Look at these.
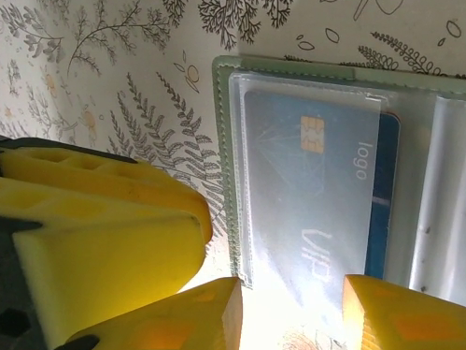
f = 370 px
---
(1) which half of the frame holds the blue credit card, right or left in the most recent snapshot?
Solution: Right.
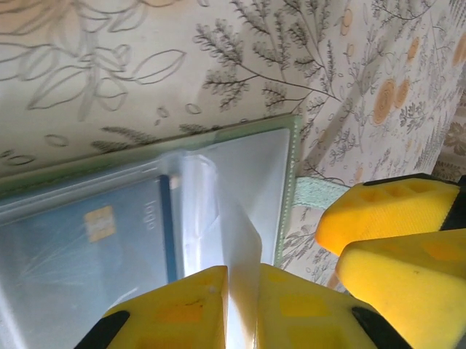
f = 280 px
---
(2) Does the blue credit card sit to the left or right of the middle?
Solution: Left.
